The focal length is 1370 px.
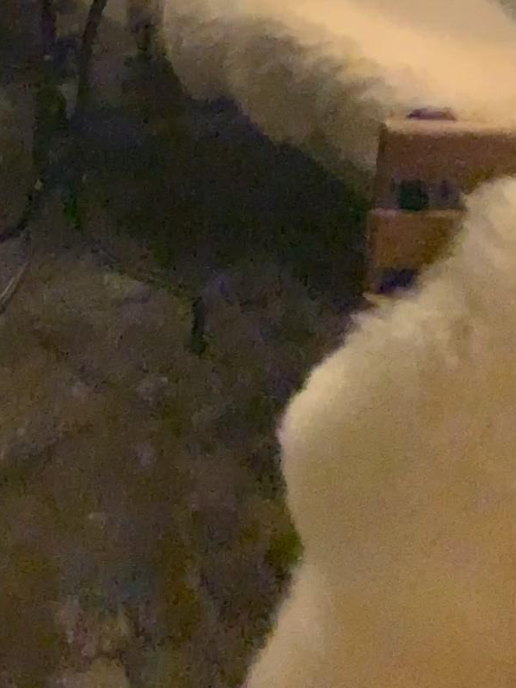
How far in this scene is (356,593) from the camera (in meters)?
0.98

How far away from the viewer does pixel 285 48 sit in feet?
6.87

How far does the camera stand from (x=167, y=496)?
194 cm

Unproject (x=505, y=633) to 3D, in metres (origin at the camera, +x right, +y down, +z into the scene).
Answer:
(0.17, 0.20, 1.00)

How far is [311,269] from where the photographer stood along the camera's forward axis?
2.47 m

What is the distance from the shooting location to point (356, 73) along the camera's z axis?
1.94 meters

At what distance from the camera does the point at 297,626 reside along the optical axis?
1015mm

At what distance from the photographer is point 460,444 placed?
3.09 ft

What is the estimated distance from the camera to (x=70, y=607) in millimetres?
1748

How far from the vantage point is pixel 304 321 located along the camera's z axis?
234 cm
